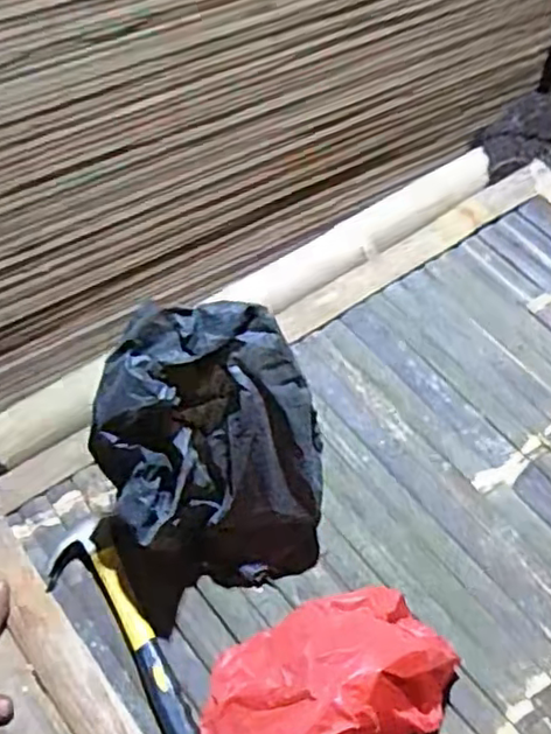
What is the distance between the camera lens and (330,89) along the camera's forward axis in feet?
4.757

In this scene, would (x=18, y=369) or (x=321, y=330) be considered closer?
(x=321, y=330)

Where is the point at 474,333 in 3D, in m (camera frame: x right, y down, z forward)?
(0.218, -0.032, 0.804)

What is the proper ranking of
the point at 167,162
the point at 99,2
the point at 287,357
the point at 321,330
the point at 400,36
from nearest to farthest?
the point at 287,357
the point at 321,330
the point at 99,2
the point at 167,162
the point at 400,36

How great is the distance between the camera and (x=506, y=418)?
736 millimetres

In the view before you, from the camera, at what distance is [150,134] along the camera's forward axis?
1.245m

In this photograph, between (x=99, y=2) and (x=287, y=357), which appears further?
(x=99, y=2)

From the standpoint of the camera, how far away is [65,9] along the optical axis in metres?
1.013

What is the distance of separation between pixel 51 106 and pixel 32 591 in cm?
74.2

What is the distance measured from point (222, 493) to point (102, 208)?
2.675 feet

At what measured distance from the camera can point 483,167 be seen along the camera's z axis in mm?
935

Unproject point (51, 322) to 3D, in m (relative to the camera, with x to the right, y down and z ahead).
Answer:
(-0.410, -0.072, 1.370)

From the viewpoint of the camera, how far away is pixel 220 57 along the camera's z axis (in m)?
1.256

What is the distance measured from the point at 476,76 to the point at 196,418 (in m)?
1.367

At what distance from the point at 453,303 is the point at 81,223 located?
0.706 m

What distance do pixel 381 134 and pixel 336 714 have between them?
1.382m

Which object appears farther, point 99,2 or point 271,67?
point 271,67

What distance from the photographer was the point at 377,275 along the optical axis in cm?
85.6

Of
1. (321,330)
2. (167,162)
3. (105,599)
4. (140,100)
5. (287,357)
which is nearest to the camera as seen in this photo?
(287,357)

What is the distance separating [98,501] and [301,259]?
35.6 centimetres

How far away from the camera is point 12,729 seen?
0.539m

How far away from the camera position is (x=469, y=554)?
2.143 feet

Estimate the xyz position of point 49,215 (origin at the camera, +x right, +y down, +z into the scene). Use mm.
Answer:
(-361, -234, 1217)
